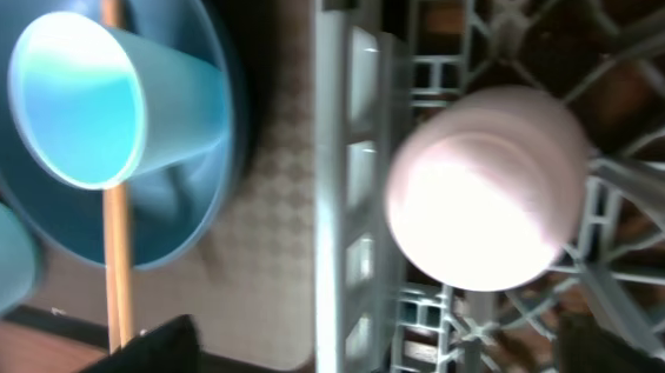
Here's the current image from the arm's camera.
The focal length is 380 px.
[request] If the gripper's shell got scuffed by the light blue cup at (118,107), which side, left or right in the camera's view, would the scuff most likely be on?
A: right
B: left
[reply] B
[request] If the gripper closed right now aiming at the light blue cup, on which side of the light blue cup, from the camera's view, would the gripper close, right or left?
A: right
B: left
[reply] A
